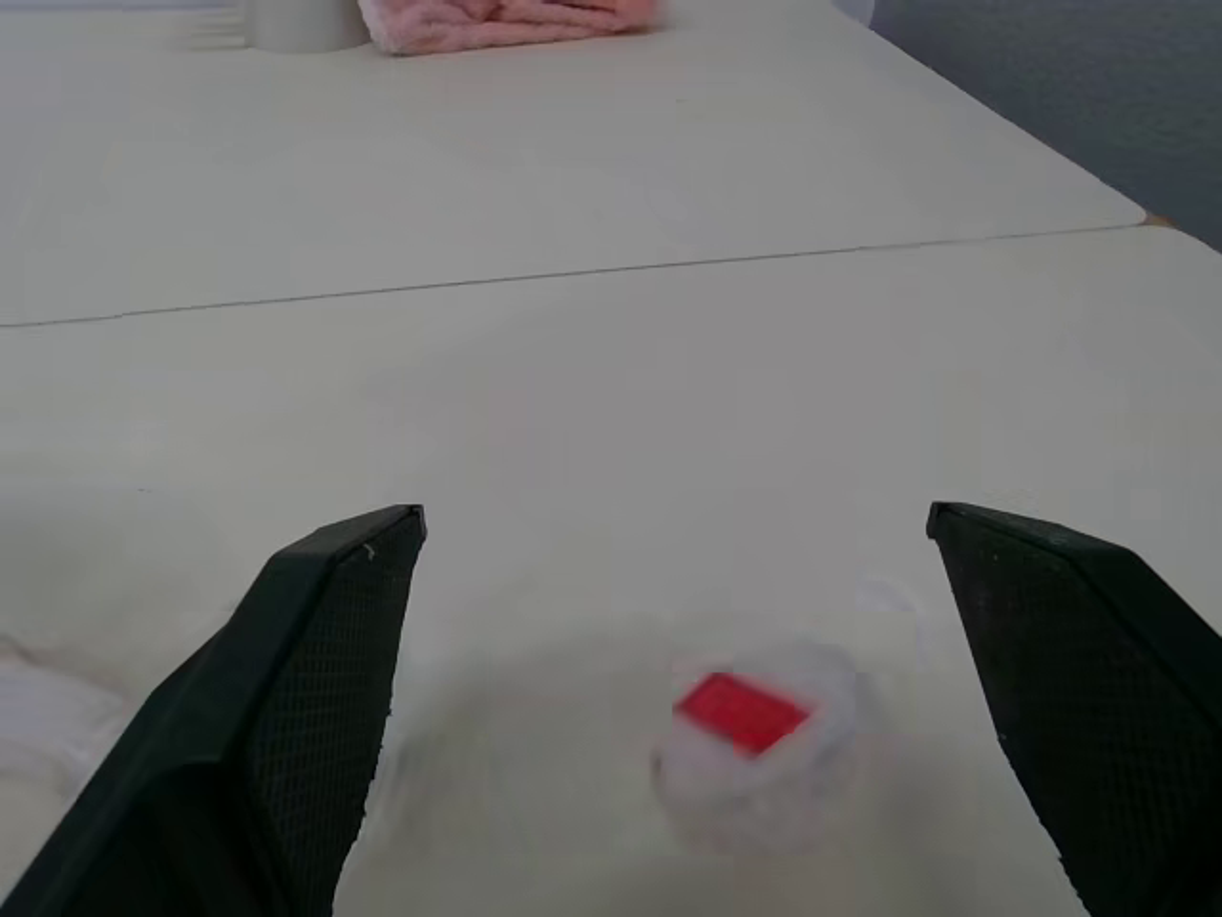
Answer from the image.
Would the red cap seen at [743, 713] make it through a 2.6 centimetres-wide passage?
Yep.

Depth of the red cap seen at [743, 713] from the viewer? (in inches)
About 5.1 inches.

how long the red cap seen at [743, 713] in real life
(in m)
About 0.017 metres.

